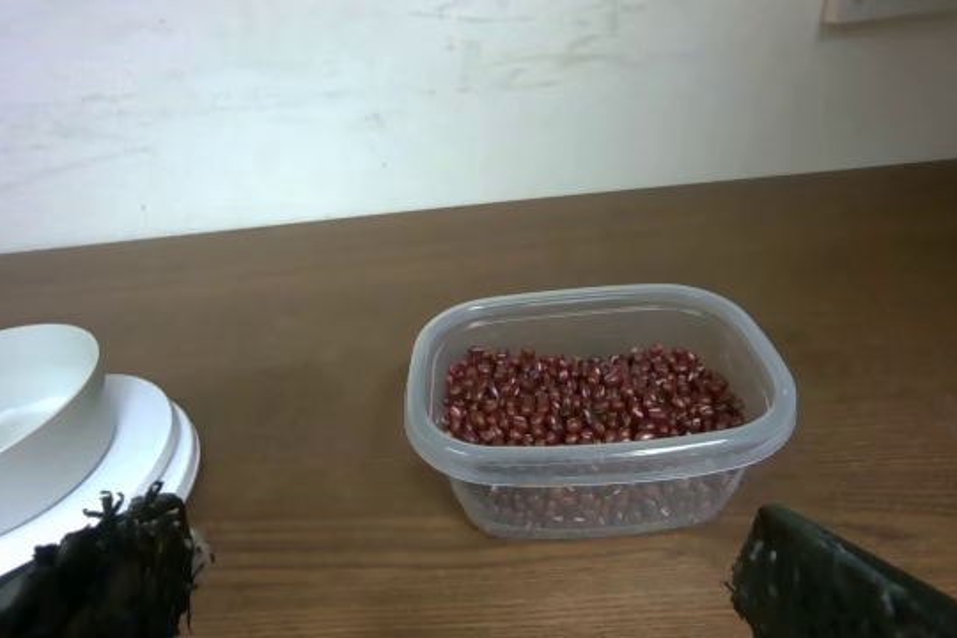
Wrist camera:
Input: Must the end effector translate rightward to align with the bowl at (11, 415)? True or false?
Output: False
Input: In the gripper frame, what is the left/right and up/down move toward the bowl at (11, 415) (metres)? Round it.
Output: The gripper should go 0.26 m to the left and 0.11 m down.
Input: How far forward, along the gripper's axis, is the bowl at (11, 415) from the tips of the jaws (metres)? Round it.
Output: I'd say 0.19 m.
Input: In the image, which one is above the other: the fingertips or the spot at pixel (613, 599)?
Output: The fingertips appear above the spot at pixel (613, 599) in the image.
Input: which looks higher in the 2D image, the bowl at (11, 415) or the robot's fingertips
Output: In the 2D image, the bowl at (11, 415) appears higher than the robot's fingertips.
